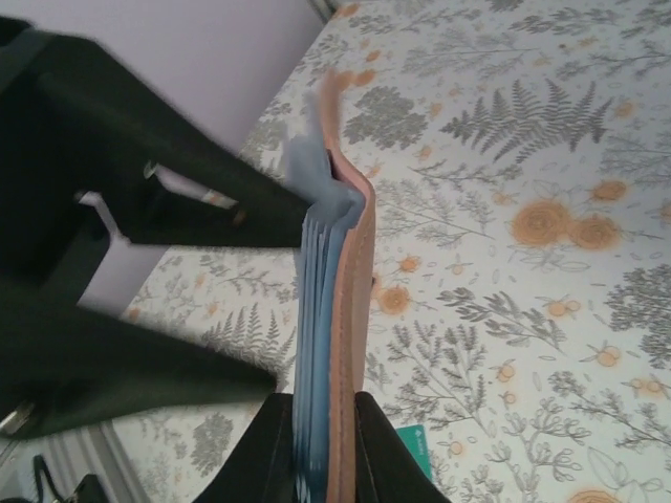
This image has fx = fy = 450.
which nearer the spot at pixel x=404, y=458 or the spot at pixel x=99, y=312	The spot at pixel x=404, y=458
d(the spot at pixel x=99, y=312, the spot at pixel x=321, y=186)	61mm
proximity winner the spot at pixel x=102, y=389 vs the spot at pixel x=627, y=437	The spot at pixel x=102, y=389
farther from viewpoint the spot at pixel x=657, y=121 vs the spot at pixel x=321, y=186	The spot at pixel x=657, y=121
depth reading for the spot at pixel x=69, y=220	133mm
